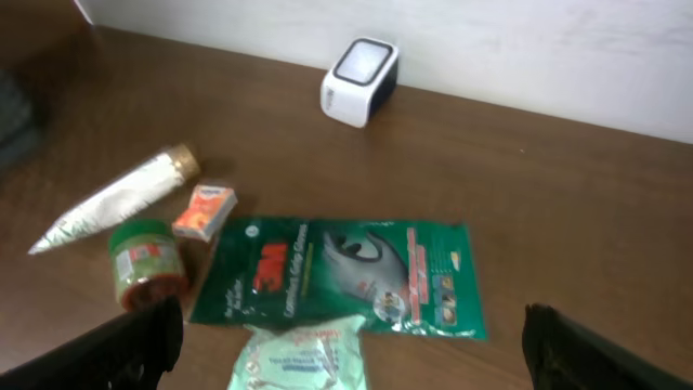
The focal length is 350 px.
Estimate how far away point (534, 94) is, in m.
0.553
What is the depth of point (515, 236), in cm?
41.7
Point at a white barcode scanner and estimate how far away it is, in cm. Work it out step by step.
Position in the image: (360, 81)
Endpoints: (332, 117), (390, 44)
Apparent span = √((390 - 332)² + (117 - 44)²) = 93 px
True span ≈ 14.4 cm
Distance from the camera = focal length · true span / apparent span = 350 · 14.4 / 93 = 54.2 cm
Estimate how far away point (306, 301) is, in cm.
36.3
